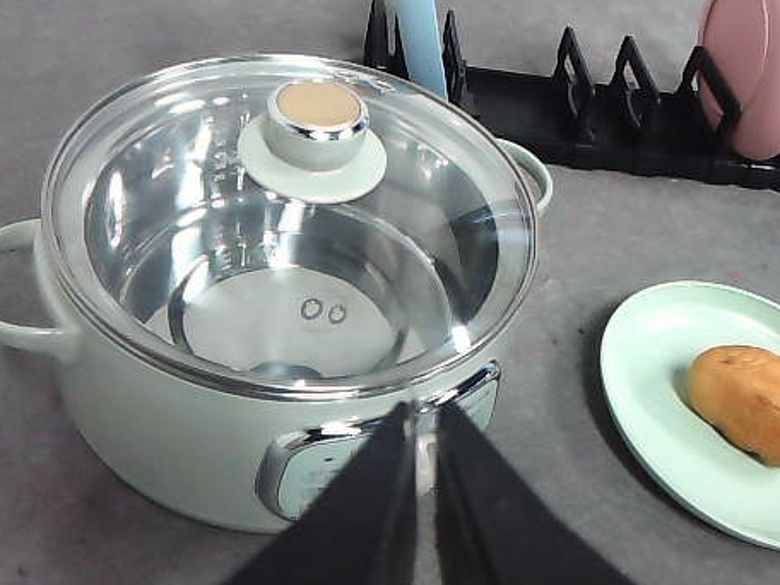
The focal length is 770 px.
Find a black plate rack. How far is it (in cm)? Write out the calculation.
Location: (625, 125)
Endpoints: (626, 171), (642, 57)
Apparent size = sqrt((642 - 626)^2 + (171 - 57)^2) = 115 px
Actual size ≈ 10.9 cm
Distance = focal length * actual size / apparent size = 770 * 10.9 / 115 = 73.0 cm
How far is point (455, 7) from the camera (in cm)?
88.2
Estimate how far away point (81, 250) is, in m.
0.353
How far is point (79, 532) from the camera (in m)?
0.390
